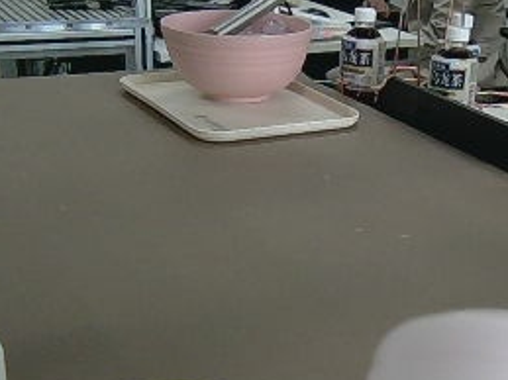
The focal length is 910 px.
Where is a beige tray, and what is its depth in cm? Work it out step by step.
Location: (301, 108)
Edge pixels: (146, 103), (355, 119)
Size in pixels = √((355 − 146)² + (119 − 103)²) = 210 px
Physical size ≈ 26.2 cm
Distance from the camera = focal length × physical size ÷ size in pixels = 910 × 26.2 ÷ 210 = 113.5 cm
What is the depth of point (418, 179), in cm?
94.7
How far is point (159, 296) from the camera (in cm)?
66.5
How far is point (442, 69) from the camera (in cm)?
117.8
